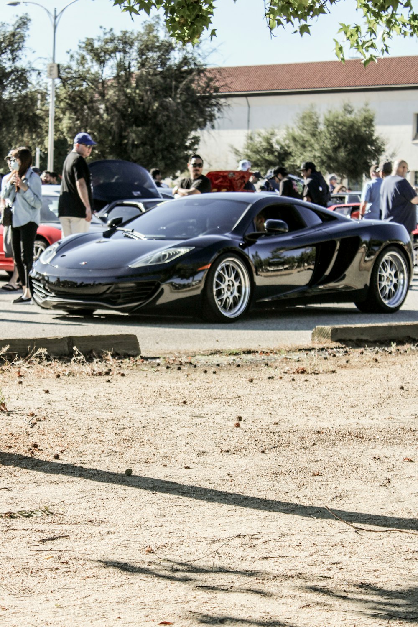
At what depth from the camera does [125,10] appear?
719cm

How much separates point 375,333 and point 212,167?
6671 cm

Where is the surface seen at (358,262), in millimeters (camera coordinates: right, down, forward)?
(1708, -585, 11125)

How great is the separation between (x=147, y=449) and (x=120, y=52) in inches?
1472

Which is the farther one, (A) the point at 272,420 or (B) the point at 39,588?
(A) the point at 272,420

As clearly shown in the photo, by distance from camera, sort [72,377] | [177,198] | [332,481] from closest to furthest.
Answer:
[332,481], [72,377], [177,198]

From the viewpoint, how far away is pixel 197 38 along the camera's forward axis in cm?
744

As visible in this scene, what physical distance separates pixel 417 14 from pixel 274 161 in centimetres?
6032

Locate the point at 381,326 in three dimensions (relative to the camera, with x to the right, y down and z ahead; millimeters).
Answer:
(1579, 121, 8914)

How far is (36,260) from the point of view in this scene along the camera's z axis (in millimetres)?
10570

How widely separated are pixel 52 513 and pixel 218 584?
943 millimetres

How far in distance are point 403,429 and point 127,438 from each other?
152 centimetres

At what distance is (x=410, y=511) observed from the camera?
3889mm

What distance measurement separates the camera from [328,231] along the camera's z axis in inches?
434

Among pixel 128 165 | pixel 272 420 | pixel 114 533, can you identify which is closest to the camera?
pixel 114 533

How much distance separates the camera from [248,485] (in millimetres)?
4191

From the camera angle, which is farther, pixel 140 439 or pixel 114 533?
pixel 140 439

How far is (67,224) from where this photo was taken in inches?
488

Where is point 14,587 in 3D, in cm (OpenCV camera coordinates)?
(-59, 83, 295)

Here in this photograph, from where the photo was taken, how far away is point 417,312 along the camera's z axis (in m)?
11.8

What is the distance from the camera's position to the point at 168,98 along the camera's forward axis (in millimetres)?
39750

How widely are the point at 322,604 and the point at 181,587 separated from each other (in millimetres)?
433

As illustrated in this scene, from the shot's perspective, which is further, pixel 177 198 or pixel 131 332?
pixel 177 198
